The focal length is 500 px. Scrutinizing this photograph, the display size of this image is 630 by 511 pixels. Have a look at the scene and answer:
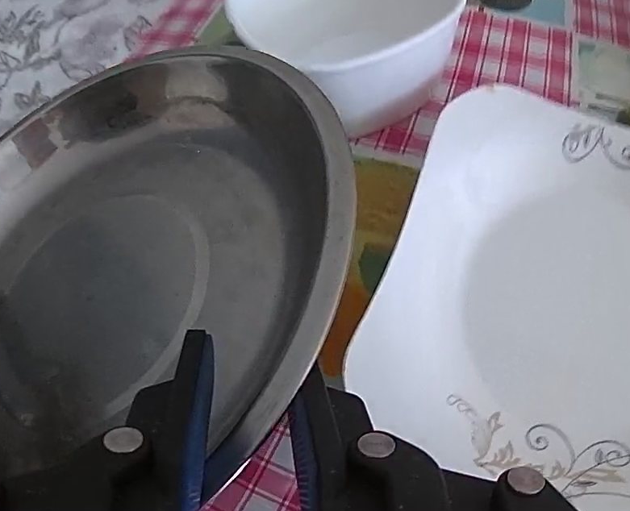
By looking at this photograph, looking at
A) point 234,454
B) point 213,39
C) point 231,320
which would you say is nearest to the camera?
point 234,454

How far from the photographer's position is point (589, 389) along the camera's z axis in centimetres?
16.8

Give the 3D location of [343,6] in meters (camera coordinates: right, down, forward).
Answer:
(0.021, -0.147, 0.268)

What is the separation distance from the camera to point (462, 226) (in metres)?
0.20

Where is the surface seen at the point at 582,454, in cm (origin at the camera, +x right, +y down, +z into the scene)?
(10.2, 7.5, 15.6)

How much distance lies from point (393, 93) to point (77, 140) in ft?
0.51

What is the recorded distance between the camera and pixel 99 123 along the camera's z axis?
0.22 meters

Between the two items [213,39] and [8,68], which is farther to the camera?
[8,68]

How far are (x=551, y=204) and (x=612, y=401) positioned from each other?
0.293 ft

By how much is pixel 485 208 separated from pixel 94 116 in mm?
187

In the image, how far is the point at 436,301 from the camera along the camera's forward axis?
0.622ft

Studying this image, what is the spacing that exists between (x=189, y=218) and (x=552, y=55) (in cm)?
22.5

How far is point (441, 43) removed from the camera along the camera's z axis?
199mm

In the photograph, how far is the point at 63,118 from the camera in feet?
0.71

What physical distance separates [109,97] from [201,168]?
0.219 ft

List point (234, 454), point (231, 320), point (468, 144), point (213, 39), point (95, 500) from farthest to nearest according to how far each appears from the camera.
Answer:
point (213, 39) > point (468, 144) > point (231, 320) > point (234, 454) > point (95, 500)

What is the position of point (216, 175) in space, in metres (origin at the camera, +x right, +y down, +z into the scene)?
(-0.039, -0.032, 0.193)

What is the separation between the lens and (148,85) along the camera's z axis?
20.7 cm

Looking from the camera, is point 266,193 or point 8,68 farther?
point 8,68

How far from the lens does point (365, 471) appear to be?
3.02 inches

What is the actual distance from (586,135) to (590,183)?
0.072ft

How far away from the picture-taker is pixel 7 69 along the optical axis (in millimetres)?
352

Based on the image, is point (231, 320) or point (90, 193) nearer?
point (231, 320)
